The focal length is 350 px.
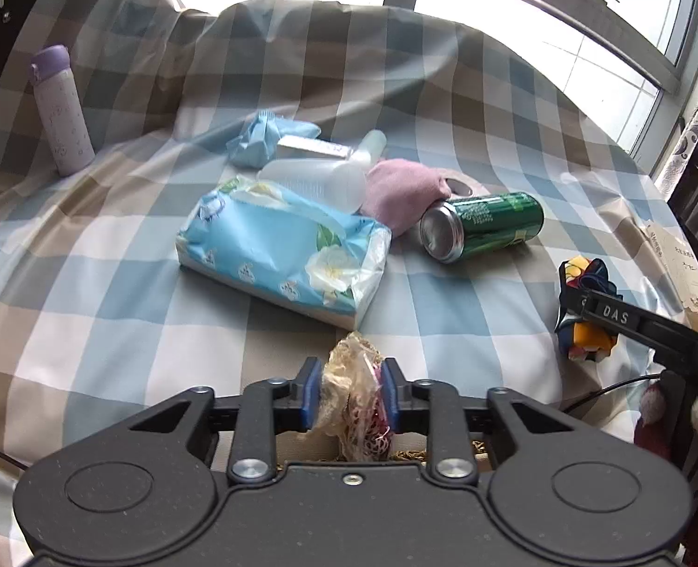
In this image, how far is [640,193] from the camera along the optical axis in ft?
1.58

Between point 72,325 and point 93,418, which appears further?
point 72,325

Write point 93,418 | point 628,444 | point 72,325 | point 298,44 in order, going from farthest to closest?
point 298,44 → point 72,325 → point 93,418 → point 628,444

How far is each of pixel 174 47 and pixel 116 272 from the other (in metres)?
0.38

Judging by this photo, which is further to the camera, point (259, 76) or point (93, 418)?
point (259, 76)

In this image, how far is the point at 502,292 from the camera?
0.29 m

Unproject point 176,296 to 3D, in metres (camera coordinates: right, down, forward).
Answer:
(-0.130, 0.009, 0.239)

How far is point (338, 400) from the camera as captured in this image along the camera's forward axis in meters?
0.13

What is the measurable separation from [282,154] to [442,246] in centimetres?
18.0

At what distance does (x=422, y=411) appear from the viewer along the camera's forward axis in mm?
97

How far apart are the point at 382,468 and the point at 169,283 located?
0.24m

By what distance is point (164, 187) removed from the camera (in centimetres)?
32.9

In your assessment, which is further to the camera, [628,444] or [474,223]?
[474,223]

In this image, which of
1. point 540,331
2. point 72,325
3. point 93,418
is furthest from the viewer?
point 540,331

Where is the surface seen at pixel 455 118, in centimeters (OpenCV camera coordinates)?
(16.7, -26.1, 48.5)

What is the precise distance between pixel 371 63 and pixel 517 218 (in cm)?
33.9

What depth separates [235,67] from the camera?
1.409 feet

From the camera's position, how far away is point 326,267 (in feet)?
0.73

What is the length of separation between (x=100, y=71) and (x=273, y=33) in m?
0.28

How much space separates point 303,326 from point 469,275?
0.16m

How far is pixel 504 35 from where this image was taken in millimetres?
670

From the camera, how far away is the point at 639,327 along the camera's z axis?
153 millimetres

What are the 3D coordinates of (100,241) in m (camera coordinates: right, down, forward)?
(-0.231, -0.040, 0.262)
